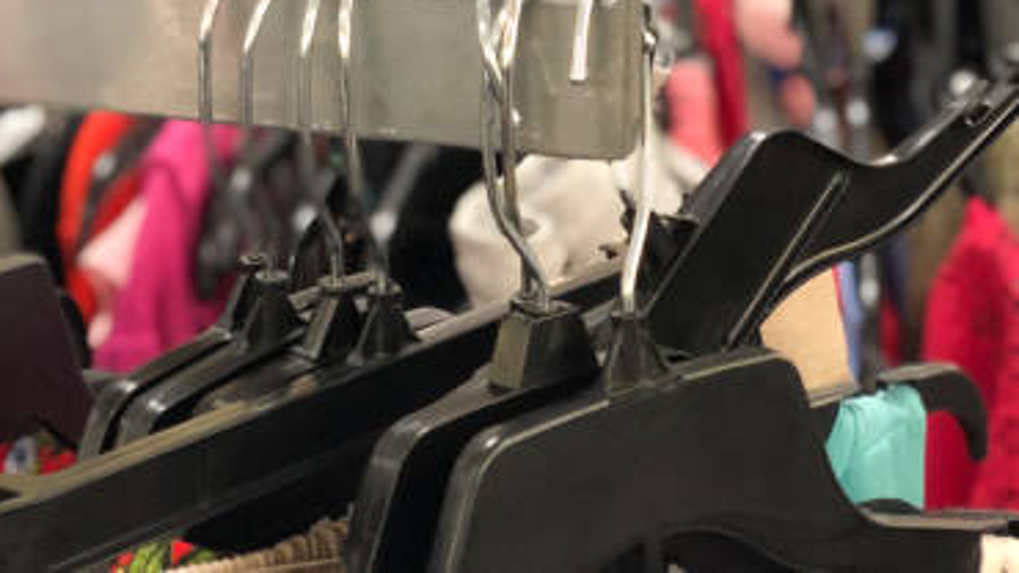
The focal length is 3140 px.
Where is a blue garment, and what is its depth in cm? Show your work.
Position in the image: (879, 447)
Edge pixels: (879, 497), (882, 389)
Apparent span = √((882 − 879)² + (497 − 389)²) = 108 px
Real span ≈ 5.2 cm
Distance from the camera = focal length × real span ÷ apparent span = 3140 × 5.2 ÷ 108 = 151.2 cm
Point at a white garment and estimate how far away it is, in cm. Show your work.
Position in the image: (557, 219)
Edge pixels: (458, 260), (695, 161)
Apparent span = √((695 − 458)² + (260 − 161)²) = 257 px
Real span ≈ 14.5 cm
Distance from the camera = focal length × real span ÷ apparent span = 3140 × 14.5 ÷ 257 = 177.2 cm
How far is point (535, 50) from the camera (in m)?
1.331
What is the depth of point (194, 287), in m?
1.841
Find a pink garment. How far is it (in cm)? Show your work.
Position in the image: (166, 252)
Edge pixels: (130, 370), (194, 125)
Apparent span = √((194 − 130)² + (370 − 125)²) = 253 px
Real span ≈ 14.7 cm
Distance from the camera = focal length × real span ÷ apparent span = 3140 × 14.7 ÷ 253 = 182.4 cm
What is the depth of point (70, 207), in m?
1.896
